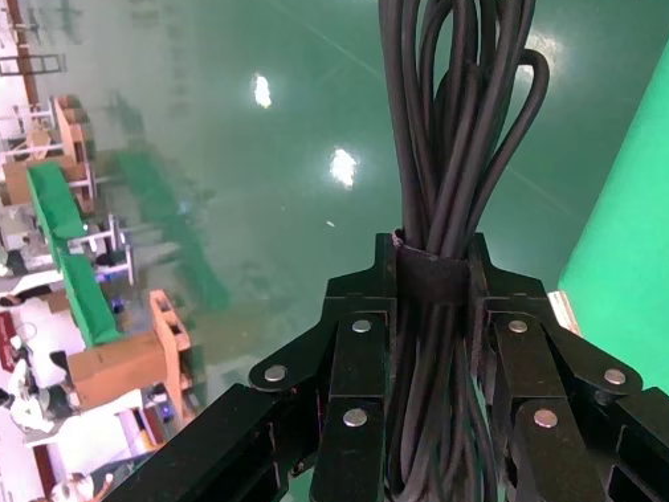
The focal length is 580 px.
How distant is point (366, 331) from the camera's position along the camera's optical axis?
120 millimetres

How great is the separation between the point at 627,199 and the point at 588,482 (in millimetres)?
345

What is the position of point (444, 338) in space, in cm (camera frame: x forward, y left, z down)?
(14.9, -2.9, 2.3)

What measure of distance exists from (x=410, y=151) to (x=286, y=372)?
0.07 meters

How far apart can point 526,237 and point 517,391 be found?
0.39m

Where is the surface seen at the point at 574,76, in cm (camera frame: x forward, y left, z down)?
(38.4, -16.7, -12.2)

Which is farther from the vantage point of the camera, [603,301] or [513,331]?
[603,301]

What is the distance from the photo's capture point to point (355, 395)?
0.331 feet

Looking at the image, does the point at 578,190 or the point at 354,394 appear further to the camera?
the point at 578,190

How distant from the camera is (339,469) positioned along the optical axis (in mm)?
85

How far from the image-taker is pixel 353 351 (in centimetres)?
11.4

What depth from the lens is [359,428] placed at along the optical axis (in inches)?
3.67

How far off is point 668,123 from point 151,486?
0.36m

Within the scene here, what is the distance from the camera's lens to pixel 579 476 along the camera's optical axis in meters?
0.08

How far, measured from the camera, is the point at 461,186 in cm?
14.2

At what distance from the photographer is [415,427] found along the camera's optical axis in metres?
0.15

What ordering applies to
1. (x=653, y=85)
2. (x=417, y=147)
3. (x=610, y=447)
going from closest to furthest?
(x=610, y=447) < (x=417, y=147) < (x=653, y=85)
